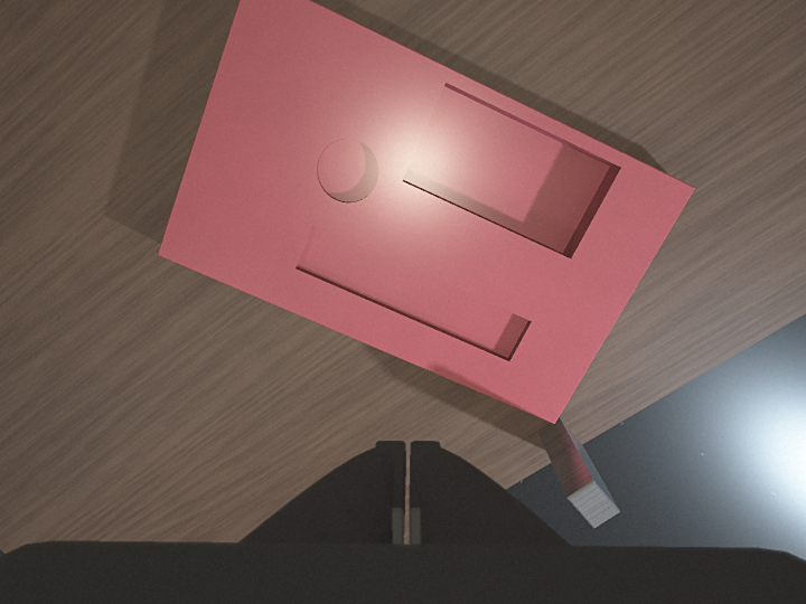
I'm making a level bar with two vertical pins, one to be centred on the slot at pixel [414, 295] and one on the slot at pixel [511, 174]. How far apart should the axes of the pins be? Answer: 7.3 cm
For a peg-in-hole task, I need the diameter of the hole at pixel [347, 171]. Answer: 2.9 cm
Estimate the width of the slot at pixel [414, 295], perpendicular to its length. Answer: 2.4 cm
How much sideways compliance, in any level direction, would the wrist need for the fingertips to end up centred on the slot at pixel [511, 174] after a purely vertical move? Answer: 7.4 cm
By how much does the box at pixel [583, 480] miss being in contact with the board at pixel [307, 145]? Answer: 0.7 cm
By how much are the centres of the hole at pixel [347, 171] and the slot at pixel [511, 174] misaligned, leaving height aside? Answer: 7.5 cm
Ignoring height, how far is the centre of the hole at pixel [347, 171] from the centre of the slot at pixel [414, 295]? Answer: 6.7 cm
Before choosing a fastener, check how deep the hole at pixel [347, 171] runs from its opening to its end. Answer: 0.4 cm
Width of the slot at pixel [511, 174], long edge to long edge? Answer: 4.7 cm
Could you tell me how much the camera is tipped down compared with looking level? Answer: 74°
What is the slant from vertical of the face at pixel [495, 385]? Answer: 90°
